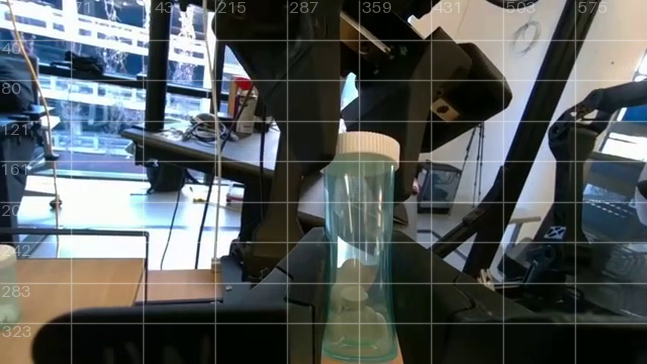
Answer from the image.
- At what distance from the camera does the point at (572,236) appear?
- 49.3 centimeters.
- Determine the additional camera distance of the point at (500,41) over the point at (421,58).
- 206.1 centimeters.
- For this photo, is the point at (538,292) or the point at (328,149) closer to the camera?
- The point at (328,149).
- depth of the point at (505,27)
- 219.4 centimeters.
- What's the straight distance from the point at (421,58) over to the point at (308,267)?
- 12.2 centimeters.
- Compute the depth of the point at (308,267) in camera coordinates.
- 7.4 centimeters.
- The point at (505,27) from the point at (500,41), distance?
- 8.5 centimeters.
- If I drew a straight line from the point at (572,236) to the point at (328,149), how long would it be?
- 54.6 centimeters.
